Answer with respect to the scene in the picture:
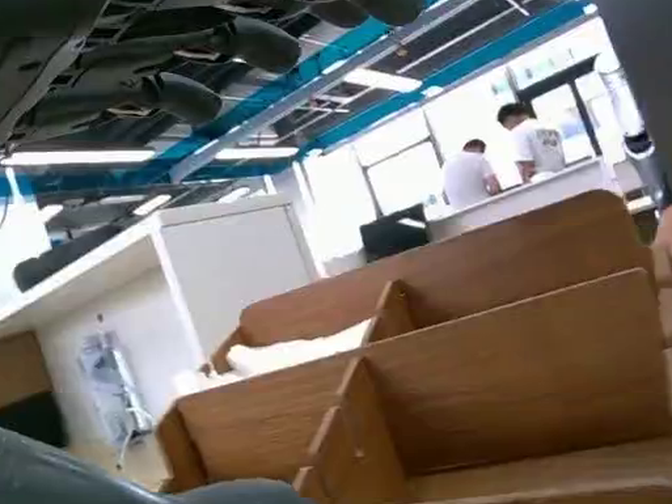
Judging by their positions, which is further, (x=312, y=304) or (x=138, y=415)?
(x=138, y=415)

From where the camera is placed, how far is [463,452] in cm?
21.6

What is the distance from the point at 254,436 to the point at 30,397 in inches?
34.93

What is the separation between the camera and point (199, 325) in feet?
1.723

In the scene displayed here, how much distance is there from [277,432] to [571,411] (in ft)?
0.375

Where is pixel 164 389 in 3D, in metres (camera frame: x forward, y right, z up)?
(0.852, -0.265, -0.212)

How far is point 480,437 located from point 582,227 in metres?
0.090

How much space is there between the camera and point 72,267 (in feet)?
2.039

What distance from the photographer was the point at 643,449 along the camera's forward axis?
0.196 meters

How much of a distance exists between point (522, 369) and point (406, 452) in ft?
0.183

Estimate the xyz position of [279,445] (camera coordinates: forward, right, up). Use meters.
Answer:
(0.239, -0.024, -0.083)

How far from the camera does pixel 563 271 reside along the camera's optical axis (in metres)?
0.234

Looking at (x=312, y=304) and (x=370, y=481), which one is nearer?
(x=370, y=481)

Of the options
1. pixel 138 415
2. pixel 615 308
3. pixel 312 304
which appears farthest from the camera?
pixel 138 415

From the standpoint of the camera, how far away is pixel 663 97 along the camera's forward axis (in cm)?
27.3

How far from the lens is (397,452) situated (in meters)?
0.223

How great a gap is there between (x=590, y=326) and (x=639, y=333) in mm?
15

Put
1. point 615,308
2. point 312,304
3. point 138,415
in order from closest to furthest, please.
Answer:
1. point 615,308
2. point 312,304
3. point 138,415

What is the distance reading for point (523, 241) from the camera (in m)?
0.239

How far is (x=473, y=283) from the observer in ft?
0.821

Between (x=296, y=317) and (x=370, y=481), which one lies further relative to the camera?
(x=296, y=317)

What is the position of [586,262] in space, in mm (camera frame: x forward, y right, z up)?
(230, 96, -4)
